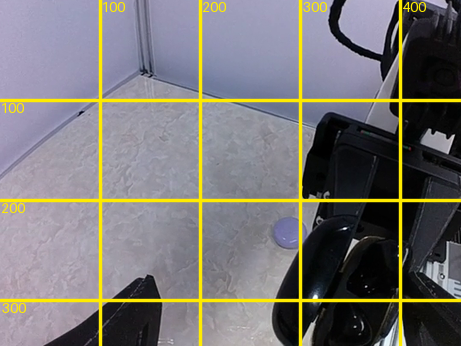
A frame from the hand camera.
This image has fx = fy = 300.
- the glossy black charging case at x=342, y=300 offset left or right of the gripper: right by 2.2 cm
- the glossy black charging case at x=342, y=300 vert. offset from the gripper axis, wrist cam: down by 0.3 cm
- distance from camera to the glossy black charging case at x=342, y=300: 9.5 cm
